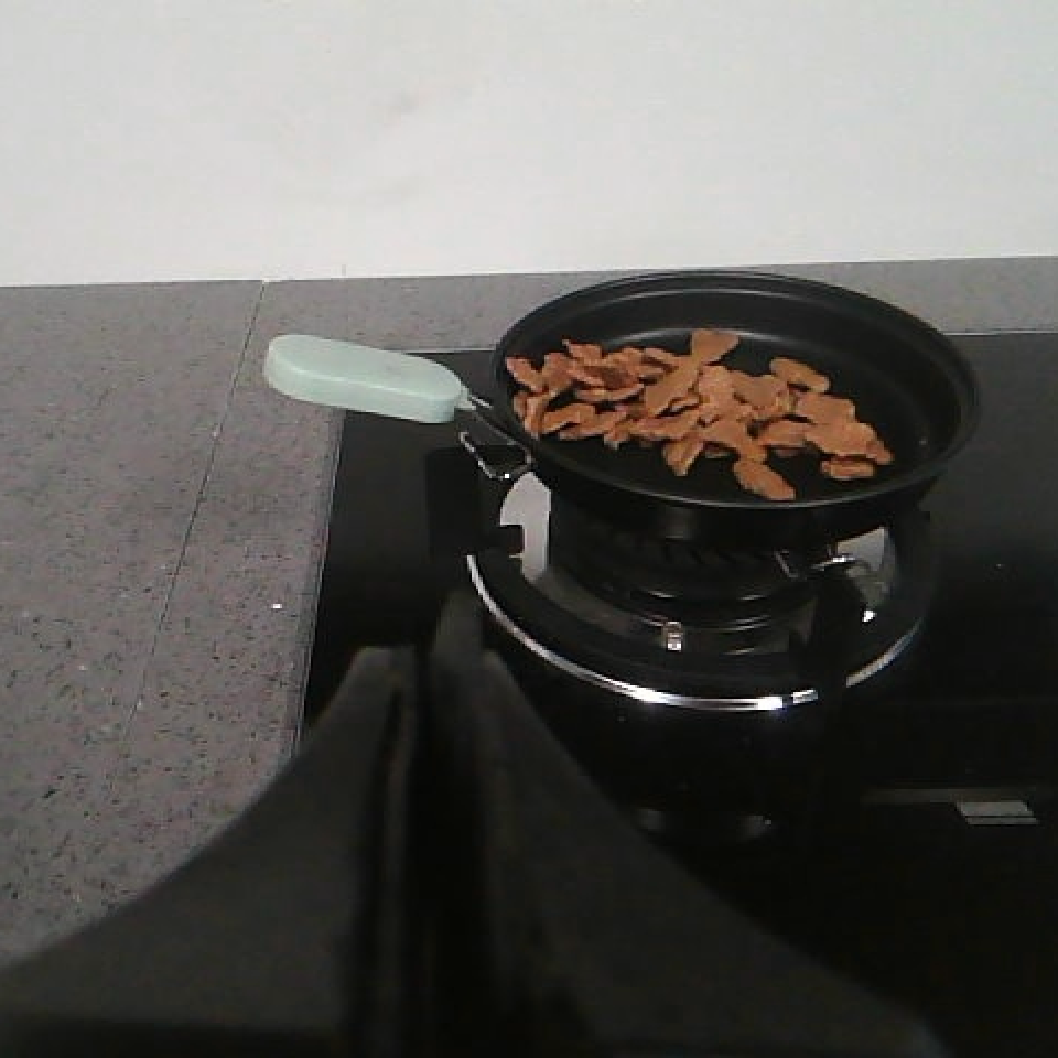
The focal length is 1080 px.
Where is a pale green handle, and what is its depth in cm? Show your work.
Location: (364, 378)
Edges: (266, 361), (467, 398)
Apparent span = sqrt((467 - 266)**2 + (398 - 361)**2) = 204 px
Actual span ~ 6.7 cm
Distance = focal length * actual span / apparent span = 1080 * 6.7 / 204 = 35.5 cm
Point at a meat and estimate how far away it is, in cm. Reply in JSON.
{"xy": [695, 411], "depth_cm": 38.3}
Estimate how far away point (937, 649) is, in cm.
39.0
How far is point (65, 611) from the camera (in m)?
0.427
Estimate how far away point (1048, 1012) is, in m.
0.283
